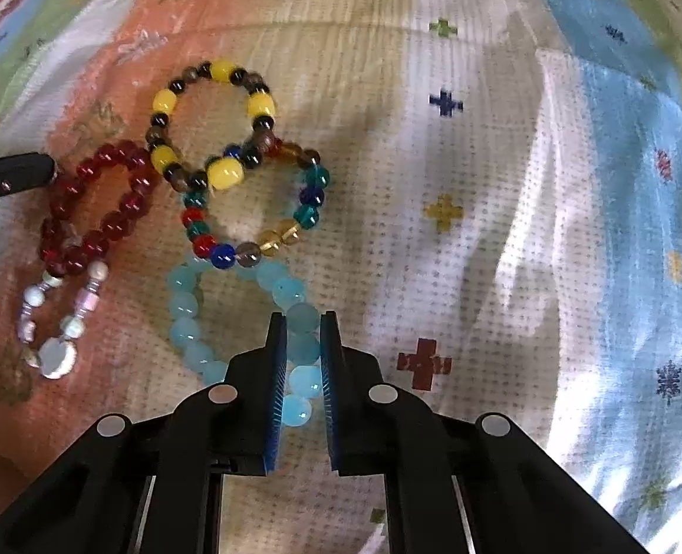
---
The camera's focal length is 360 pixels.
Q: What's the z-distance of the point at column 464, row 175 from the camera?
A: 14.0 cm.
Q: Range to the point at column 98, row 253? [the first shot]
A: 13.3 cm.
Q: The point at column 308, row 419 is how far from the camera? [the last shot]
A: 11.6 cm.
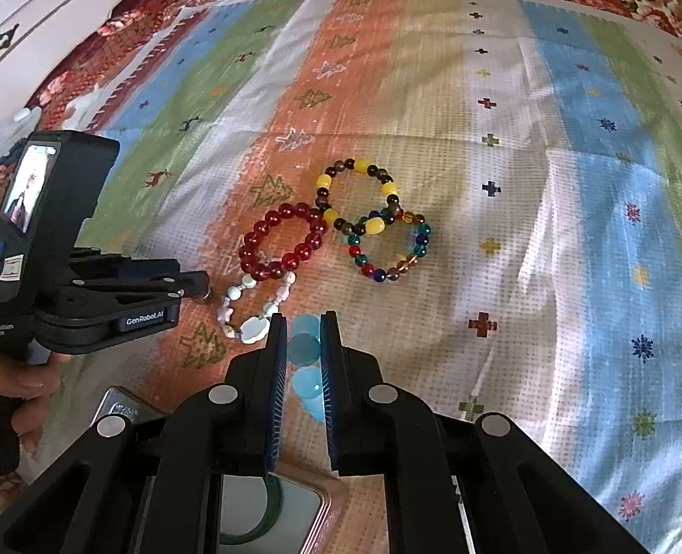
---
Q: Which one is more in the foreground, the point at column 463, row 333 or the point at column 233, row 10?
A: The point at column 463, row 333.
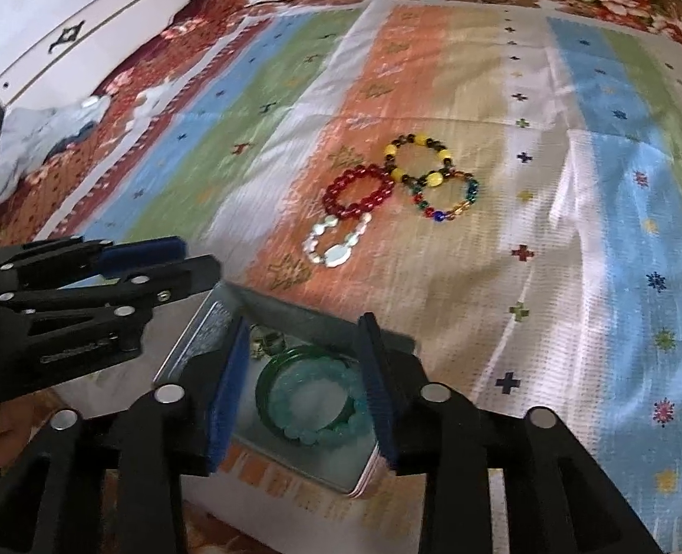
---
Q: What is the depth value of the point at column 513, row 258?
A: 27.4 cm.
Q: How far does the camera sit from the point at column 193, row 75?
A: 60.5 cm.
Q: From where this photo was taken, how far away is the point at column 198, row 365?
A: 9.0 cm.
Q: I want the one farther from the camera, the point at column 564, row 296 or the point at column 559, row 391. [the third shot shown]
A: The point at column 564, row 296.
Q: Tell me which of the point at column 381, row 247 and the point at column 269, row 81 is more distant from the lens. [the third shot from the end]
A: The point at column 269, row 81.
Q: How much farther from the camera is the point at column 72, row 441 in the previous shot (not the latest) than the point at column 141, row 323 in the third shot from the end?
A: 8.7 cm.
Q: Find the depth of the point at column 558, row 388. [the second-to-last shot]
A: 19.8 cm.
